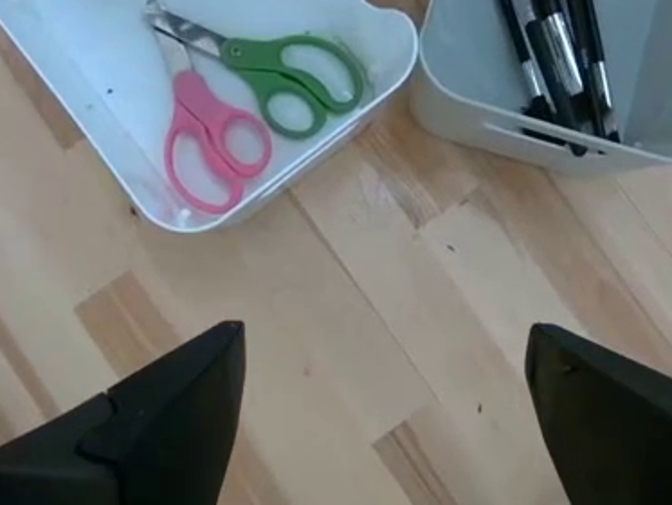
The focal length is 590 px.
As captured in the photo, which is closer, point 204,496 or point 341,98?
point 204,496

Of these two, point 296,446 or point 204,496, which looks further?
point 296,446

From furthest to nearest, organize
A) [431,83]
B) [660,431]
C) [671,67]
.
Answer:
[671,67] → [431,83] → [660,431]

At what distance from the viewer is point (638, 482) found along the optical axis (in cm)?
7.4

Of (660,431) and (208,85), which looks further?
(208,85)

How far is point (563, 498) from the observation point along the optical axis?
12.60 inches

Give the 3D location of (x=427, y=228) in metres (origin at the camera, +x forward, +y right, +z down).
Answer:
(0.325, 0.051, -0.014)

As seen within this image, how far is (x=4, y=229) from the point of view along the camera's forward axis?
1.036ft

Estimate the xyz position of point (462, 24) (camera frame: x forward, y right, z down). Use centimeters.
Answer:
(32.8, 7.1, -12.8)

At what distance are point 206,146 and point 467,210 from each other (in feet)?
0.481

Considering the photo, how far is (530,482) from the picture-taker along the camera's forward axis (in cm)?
32.0

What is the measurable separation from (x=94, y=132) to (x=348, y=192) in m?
0.140

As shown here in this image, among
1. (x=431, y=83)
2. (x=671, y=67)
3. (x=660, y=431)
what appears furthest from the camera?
(x=671, y=67)

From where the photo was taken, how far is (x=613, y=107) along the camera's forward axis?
0.327 m

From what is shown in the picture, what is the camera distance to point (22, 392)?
31.1cm

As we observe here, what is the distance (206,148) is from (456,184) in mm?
138

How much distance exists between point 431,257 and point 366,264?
3.6 centimetres

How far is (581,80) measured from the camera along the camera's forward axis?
12.57 inches

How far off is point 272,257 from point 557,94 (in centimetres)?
17.9

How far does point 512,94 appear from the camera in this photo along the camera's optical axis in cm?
32.7

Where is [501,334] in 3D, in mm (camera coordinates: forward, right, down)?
(324, 91, 45)

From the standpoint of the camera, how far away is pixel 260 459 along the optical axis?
314 millimetres

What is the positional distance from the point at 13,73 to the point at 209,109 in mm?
113
